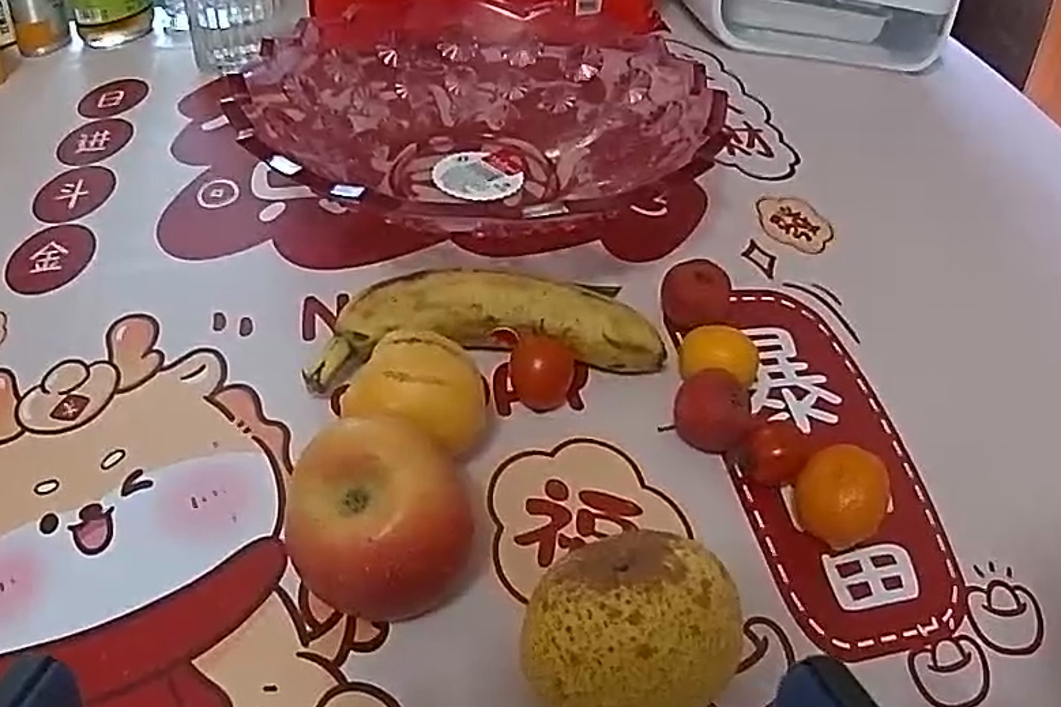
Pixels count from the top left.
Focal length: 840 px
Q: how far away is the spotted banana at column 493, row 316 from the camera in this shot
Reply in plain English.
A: Its depth is about 36.6cm.
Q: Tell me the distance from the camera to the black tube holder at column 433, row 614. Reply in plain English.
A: I'd need a view that shows the black tube holder, and this one doesn't.
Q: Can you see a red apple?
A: yes
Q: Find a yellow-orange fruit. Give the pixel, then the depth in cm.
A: column 418, row 391, 30.9cm
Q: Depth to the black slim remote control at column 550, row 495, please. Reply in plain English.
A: I can't see the black slim remote control here.
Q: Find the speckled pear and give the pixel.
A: column 629, row 636
